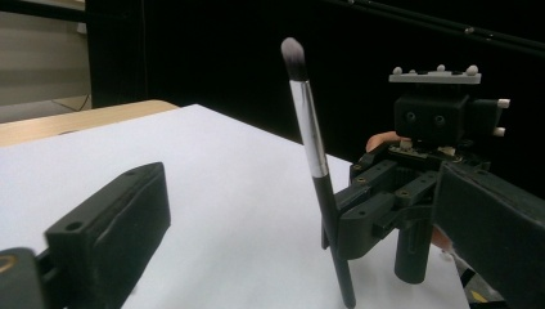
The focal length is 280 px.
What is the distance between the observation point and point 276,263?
0.834 ft

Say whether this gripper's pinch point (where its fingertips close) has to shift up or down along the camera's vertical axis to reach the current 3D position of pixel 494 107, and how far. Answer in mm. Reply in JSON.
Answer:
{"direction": "up", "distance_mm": 36}

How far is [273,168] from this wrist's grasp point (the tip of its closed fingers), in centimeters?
31.3

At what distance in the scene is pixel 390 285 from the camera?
0.265m

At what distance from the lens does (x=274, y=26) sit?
1.151m

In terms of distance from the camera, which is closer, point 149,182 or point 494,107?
point 149,182

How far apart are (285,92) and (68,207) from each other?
40.90 inches

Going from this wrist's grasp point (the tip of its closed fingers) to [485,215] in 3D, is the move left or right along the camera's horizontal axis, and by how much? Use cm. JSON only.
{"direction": "right", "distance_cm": 4.0}

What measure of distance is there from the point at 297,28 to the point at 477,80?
3.434 ft

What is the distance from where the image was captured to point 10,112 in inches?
53.87

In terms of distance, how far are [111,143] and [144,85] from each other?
1193 mm

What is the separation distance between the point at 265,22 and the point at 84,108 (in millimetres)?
1276

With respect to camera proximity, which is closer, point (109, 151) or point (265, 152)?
point (109, 151)

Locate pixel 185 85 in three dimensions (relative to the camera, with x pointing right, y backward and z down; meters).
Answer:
(-0.449, -1.429, -0.353)

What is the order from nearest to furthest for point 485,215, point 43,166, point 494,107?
point 485,215 → point 494,107 → point 43,166

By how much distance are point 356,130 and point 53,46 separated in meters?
1.538

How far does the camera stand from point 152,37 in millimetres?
1345

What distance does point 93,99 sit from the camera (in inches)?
49.16

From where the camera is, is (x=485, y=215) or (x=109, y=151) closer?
(x=485, y=215)

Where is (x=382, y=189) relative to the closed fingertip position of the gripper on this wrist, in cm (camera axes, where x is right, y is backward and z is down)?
(6.4, -7.4, 1.6)

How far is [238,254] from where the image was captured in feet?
0.826

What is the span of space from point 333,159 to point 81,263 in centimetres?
48.3

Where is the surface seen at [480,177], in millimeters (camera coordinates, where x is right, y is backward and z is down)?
(52, -70, 6)

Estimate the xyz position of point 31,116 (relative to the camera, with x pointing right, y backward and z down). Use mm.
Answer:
(-1279, -1462, -200)

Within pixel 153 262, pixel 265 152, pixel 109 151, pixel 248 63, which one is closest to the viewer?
pixel 153 262

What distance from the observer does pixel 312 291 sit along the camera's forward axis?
0.236m

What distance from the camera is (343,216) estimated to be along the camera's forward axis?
13.0cm
